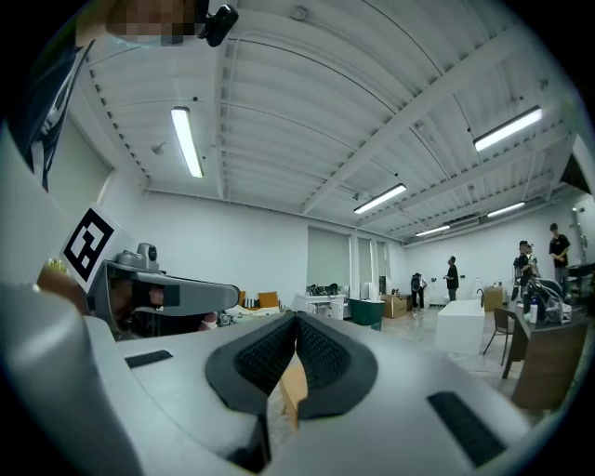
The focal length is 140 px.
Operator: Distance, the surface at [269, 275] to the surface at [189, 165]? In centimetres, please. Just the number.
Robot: 244
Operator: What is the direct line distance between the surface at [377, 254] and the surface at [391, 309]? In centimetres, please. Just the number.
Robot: 197
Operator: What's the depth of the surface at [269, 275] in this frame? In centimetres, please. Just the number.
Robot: 292
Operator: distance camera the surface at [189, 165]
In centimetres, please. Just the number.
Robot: 151
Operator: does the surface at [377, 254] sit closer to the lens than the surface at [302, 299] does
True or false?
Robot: false
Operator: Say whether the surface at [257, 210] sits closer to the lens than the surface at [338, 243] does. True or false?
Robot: true
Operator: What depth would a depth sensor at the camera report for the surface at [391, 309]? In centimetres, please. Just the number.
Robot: 333
